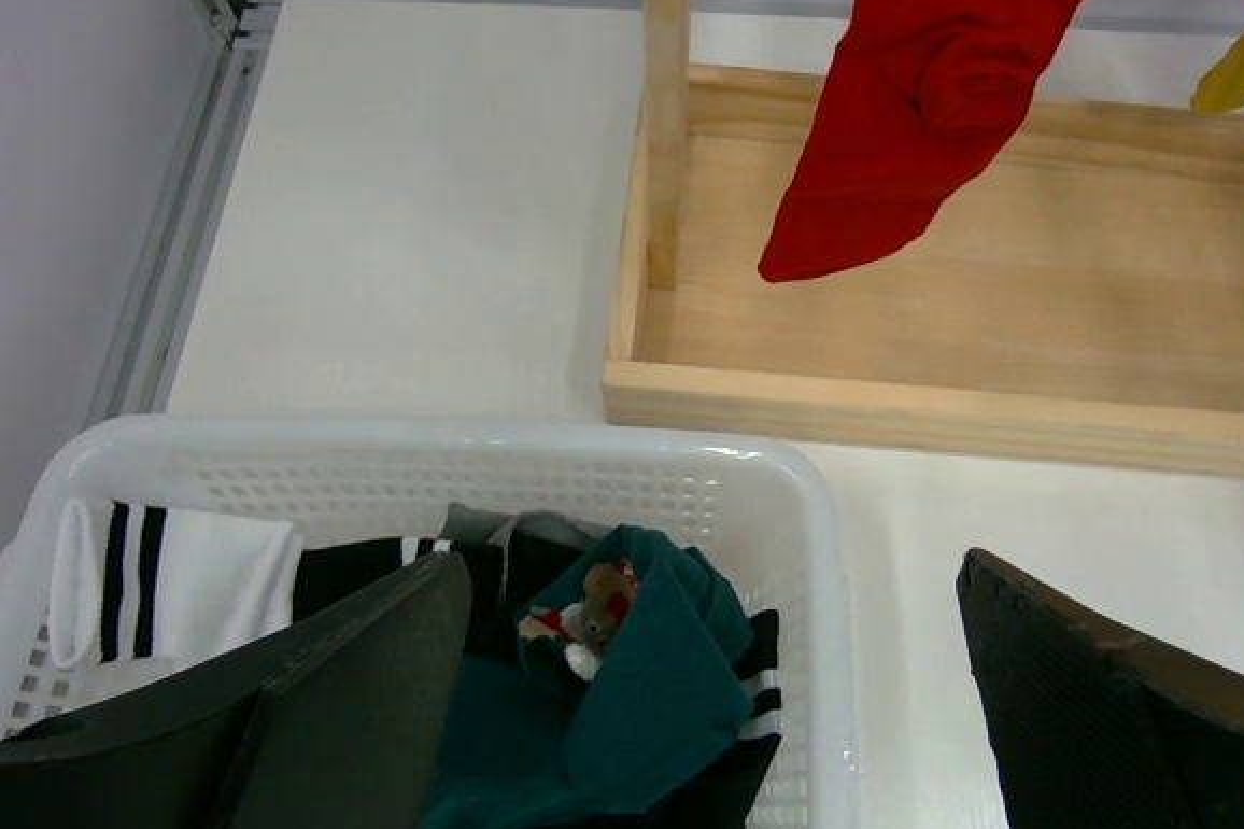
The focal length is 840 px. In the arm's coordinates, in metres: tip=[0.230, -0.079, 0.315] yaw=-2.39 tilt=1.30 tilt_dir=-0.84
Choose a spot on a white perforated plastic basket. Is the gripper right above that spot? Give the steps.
White perforated plastic basket: pixel (351, 479)
Spot straight below the gripper: (683, 726)
Offset right in the image ≈ -0.157 m
Offset up in the image ≈ 0.111 m
Image right, in the arm's axes = (cos(yaw), sin(yaw)) = (cos(-2.39), sin(-2.39)) = (-0.731, -0.683)
Image up, in the arm's axes = (-sin(yaw), cos(yaw)) = (0.683, -0.731)
Move = offset right · image right + offset up · image up = -0.157 · (-0.731, -0.683) + 0.111 · (0.683, -0.731) = (0.191, 0.026) m
New position = tip + move = (0.230, -0.079) + (0.191, 0.026) = (0.421, -0.053) m
Distance to move = √(0.191² + 0.026²) = 0.193 m
Lined up (within 0.02 m)? 0.193 ≥ 0.02, so no
